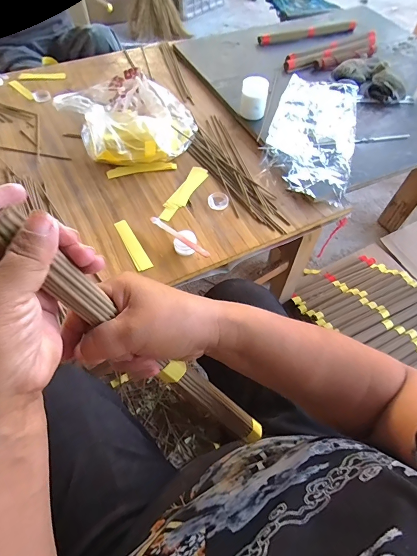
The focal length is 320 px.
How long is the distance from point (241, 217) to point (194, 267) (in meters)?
0.14

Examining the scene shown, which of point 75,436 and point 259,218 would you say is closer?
point 75,436

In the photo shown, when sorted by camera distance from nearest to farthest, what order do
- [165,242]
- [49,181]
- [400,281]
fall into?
1. [165,242]
2. [49,181]
3. [400,281]

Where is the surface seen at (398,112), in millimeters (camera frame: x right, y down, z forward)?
(448, -390, 747)

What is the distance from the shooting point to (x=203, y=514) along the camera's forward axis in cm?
22.9

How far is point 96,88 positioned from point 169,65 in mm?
256

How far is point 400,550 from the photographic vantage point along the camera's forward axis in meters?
0.14

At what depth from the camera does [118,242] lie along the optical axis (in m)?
0.54

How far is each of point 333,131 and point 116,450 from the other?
70.5cm

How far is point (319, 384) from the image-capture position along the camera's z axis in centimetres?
26.2

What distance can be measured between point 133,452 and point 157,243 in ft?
1.03

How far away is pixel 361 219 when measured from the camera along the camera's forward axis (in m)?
1.17

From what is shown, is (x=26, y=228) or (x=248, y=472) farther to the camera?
(x=248, y=472)

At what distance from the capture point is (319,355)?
26.1cm

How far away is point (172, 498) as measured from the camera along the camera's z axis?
0.35 meters

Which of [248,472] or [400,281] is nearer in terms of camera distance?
[248,472]

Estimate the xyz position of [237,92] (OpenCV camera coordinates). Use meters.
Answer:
(0.067, -0.431, 0.738)

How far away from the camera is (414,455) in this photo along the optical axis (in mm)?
229

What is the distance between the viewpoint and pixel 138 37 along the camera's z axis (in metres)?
1.88

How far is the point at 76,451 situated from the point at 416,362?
2.302 feet

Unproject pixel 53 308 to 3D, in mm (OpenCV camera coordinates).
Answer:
(-105, 21, 216)

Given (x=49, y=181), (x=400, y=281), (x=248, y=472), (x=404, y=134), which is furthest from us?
(x=400, y=281)

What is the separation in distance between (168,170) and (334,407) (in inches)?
20.55
